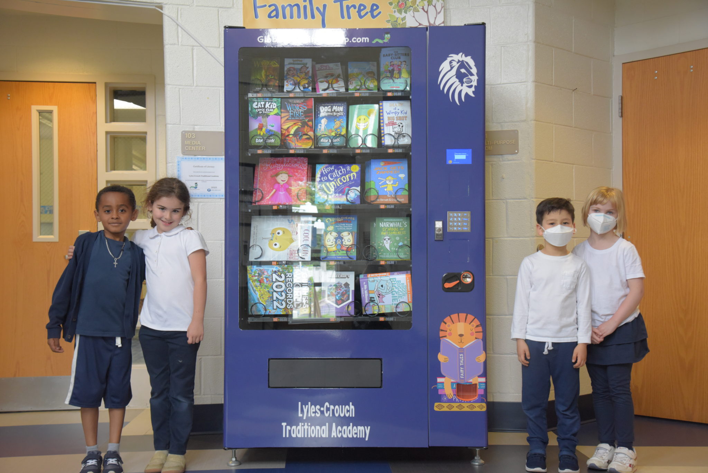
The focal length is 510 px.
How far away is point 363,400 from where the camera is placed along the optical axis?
2.38 m

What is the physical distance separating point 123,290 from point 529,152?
2.33m

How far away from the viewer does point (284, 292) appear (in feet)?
8.27

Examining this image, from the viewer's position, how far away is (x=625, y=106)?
3.34m

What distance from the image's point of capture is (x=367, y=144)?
8.41 feet

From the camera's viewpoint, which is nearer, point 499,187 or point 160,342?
point 160,342

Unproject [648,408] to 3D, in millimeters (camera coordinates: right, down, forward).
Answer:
(1895, 1105, 3262)

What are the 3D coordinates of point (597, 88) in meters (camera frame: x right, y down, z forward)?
(1.58, -0.96, 3.30)

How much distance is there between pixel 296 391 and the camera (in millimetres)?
2389

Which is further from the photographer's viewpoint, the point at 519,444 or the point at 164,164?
the point at 164,164

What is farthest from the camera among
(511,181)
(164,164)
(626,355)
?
(164,164)

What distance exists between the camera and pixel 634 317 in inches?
94.8

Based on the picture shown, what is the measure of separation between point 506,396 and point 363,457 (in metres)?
0.98

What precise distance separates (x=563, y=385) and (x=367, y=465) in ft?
3.30

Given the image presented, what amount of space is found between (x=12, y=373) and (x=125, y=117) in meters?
1.94

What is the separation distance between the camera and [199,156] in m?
2.99

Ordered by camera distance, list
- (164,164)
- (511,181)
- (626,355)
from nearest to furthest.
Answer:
(626,355) → (511,181) → (164,164)

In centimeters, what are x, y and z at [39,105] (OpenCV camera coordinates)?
(-221, -92, 357)

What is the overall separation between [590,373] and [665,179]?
1498 millimetres

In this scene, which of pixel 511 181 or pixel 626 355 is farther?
pixel 511 181

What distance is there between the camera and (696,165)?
3.15 metres

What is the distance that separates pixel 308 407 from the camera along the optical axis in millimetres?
2383

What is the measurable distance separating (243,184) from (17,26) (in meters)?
2.51
